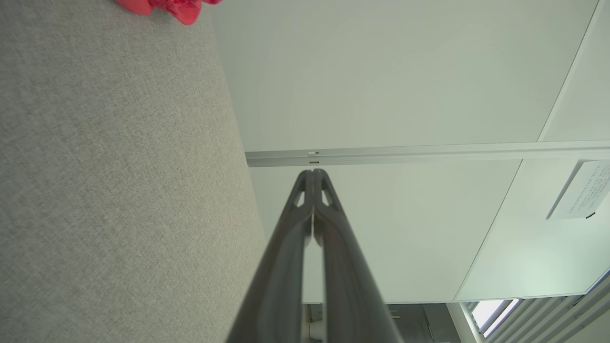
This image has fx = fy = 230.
In terms of depth, which comes first from the camera: the spot at 555,162 or the spot at 527,84?
[A] the spot at 555,162 [B] the spot at 527,84
Answer:
B
In terms of depth, which comes first from the camera: the spot at 381,59 or the spot at 167,17?
[A] the spot at 167,17 [B] the spot at 381,59
Answer:
A
In terms of depth, which comes first from the camera: the spot at 479,90 or the spot at 477,176?
[A] the spot at 479,90 [B] the spot at 477,176
Answer:
A
Estimate how far from the lens the spot at 404,112 is.
[A] 134.4 cm [B] 71.6 cm [C] 473.8 cm [D] 252.4 cm
Answer:
B
Tell me the distance between the spot at 381,59 and the spot at 404,112.
[A] 2.5 cm [B] 17.8 cm [C] 9.3 cm [D] 4.8 cm
Answer:
B
